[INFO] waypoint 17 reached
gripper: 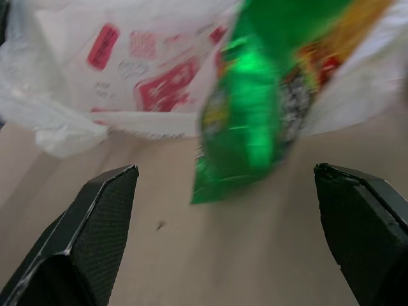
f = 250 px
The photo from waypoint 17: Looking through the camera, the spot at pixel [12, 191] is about 35.3 centimeters away.
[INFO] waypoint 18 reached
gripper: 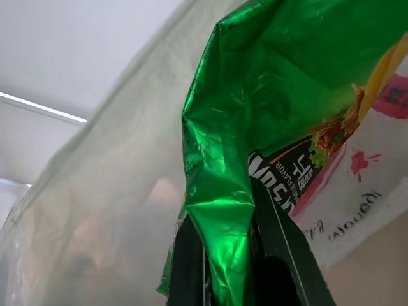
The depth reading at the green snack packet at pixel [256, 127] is 8.7 centimeters.
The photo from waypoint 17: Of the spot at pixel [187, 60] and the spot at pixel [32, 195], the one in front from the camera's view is the spot at pixel [187, 60].
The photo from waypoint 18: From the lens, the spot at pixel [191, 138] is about 6.7 centimeters away.
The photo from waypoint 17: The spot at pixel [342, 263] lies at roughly 7.6 centimeters from the camera.
